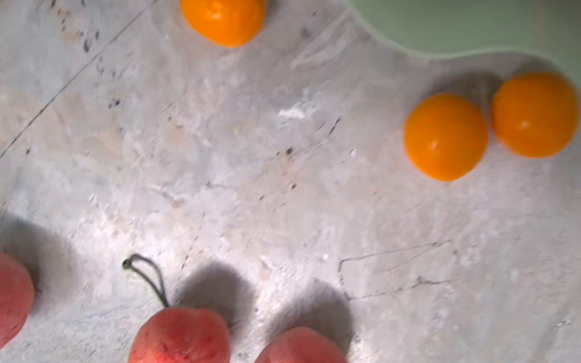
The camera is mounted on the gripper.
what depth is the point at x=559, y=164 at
Roughly 17.2 centimetres

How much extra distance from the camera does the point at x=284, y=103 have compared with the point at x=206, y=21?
Roughly 2.7 centimetres

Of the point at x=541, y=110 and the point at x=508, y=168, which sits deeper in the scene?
The point at x=508, y=168

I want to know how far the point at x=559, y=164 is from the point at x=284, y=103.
Roughly 12.3 centimetres

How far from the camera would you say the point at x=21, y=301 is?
Roughly 20.7 centimetres

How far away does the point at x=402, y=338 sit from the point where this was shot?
Roughly 19.9 centimetres

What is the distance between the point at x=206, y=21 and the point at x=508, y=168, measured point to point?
Roughly 13.7 centimetres

